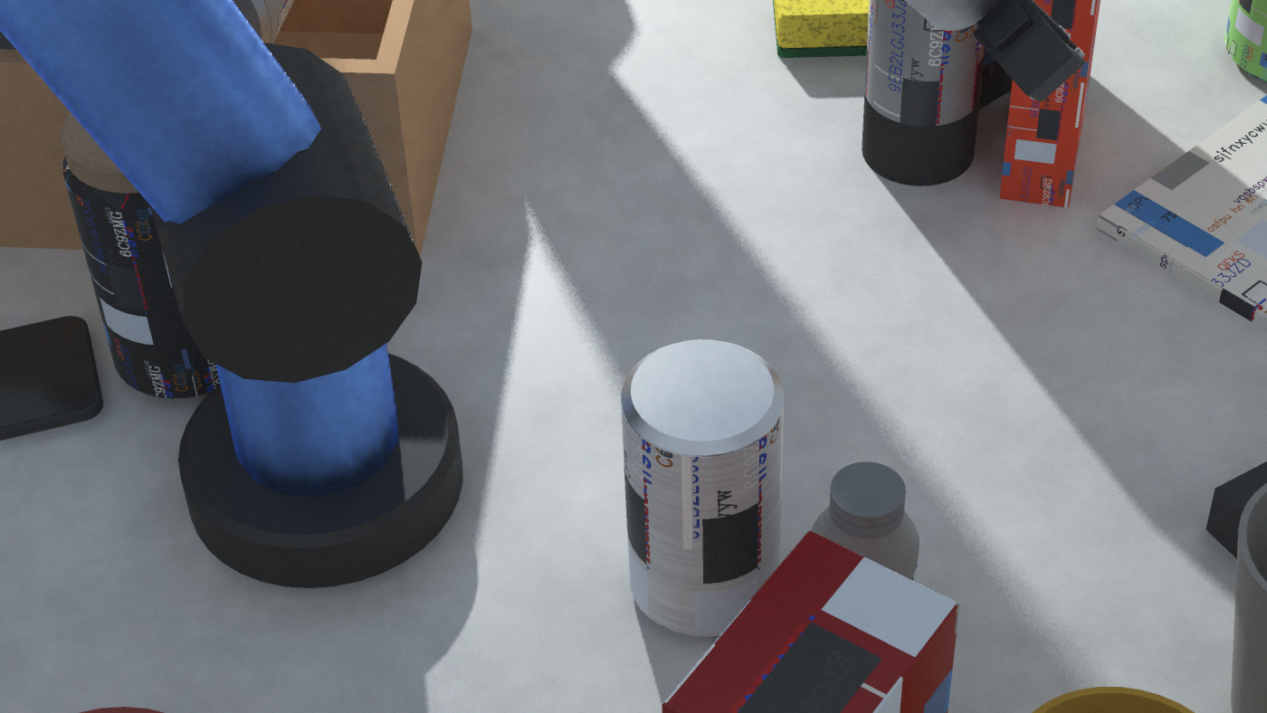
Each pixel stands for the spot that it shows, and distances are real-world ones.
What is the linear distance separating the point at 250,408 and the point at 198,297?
99 mm

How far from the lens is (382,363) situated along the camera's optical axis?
0.98 meters

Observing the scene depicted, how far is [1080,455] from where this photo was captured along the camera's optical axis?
1047 millimetres

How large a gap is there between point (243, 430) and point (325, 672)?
111 millimetres

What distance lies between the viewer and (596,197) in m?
1.19

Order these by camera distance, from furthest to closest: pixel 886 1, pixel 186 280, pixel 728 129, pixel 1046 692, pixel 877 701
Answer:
pixel 728 129
pixel 886 1
pixel 1046 692
pixel 186 280
pixel 877 701

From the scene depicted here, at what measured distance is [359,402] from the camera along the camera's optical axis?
3.186 ft

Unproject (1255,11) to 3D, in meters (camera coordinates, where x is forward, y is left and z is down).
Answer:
(1.214, -0.334, -0.185)

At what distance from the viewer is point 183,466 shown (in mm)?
1013

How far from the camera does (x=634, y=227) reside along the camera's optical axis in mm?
1171

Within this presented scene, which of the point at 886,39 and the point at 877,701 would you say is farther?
the point at 886,39

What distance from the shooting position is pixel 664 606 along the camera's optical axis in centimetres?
96.5

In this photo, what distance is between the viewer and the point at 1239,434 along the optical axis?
1053 mm

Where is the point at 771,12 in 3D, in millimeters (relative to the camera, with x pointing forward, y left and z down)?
(1302, -80, -198)

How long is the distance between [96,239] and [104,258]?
0.01 m

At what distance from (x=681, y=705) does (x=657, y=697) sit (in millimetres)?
206

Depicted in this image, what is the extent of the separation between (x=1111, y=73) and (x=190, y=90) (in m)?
0.60

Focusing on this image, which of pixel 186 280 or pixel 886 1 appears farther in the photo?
pixel 886 1

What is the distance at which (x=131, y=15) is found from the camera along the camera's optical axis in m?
0.80

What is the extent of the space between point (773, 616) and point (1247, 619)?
0.22 m

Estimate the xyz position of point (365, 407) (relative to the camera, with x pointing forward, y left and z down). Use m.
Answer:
(0.976, 0.116, 0.022)

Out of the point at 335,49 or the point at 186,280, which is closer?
the point at 186,280

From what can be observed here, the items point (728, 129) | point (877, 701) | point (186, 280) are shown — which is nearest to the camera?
point (877, 701)
